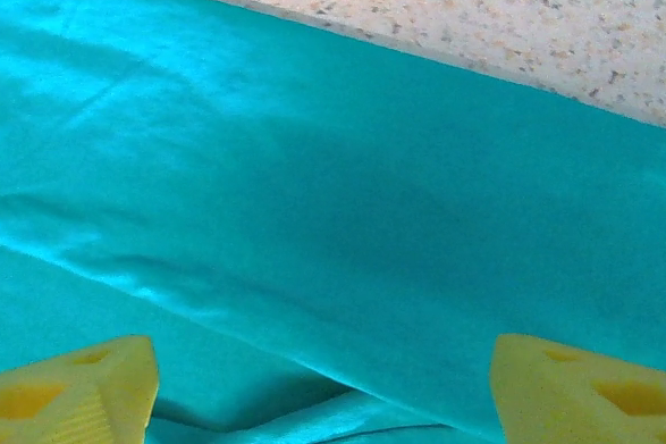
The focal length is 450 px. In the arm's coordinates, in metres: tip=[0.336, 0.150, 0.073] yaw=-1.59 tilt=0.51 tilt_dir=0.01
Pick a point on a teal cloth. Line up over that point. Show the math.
Teal cloth: at (322, 215)
Going straight down, the gripper lands at: (324, 301)
Offset right in the picture ~ -0.001 m
Offset up in the picture ~ 0.030 m
Picture right, in the arm's axes = (cos(yaw), sin(yaw)) = (cos(-1.59), sin(-1.59)) = (-0.019, -1.000)
Picture up, in the arm's axes = (-sin(yaw), cos(yaw)) = (1.000, -0.019)
Move = offset right * picture right + offset up * picture up = -0.001 * (-0.019, -1.000) + 0.030 * (1.000, -0.019) = (0.030, 0.000) m
New position = tip + move = (0.336, 0.150) + (0.030, 0.000) = (0.366, 0.150) m
Distance to move = sqrt(0.030**2 + 0.000**2) = 0.030 m
Lined up to begin with (within 0.02 m)? 0.030 >= 0.02, so no
